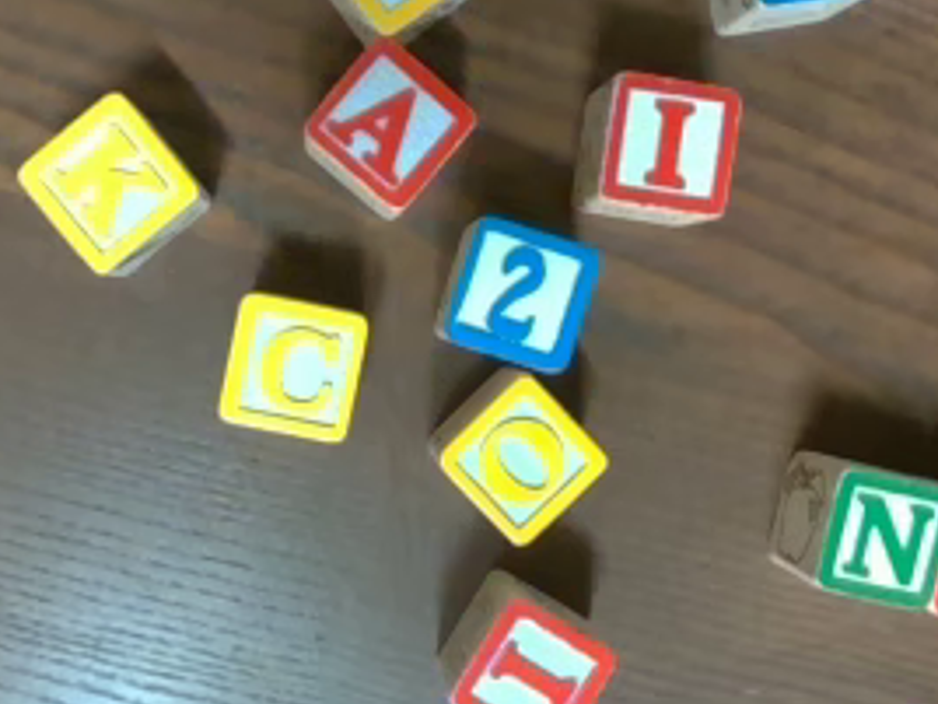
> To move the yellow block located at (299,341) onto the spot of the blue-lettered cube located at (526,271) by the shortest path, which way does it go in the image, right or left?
right
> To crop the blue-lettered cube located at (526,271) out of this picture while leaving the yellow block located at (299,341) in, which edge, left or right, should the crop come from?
right
